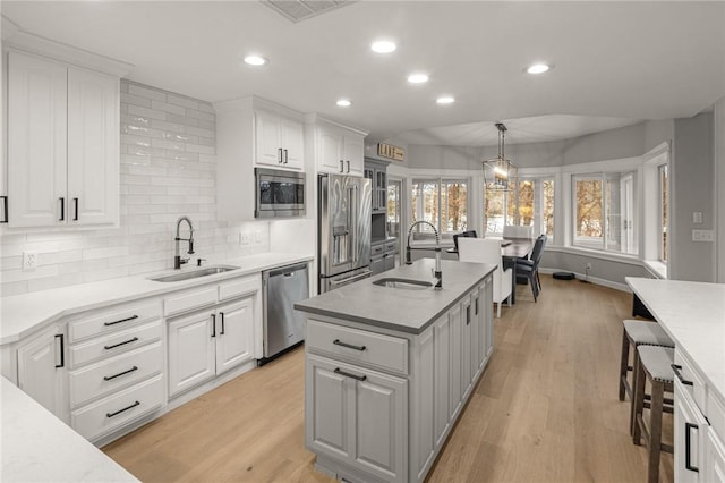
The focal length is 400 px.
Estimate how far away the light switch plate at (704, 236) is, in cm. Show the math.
Edge pixels: (691, 235), (713, 235)
Actual size ≈ 23.8 cm
Size in pixels = 713 − 691 = 22 px
Distance = focal length × actual size / size in pixels = 400 × 23.8 / 22 = 432.7 cm
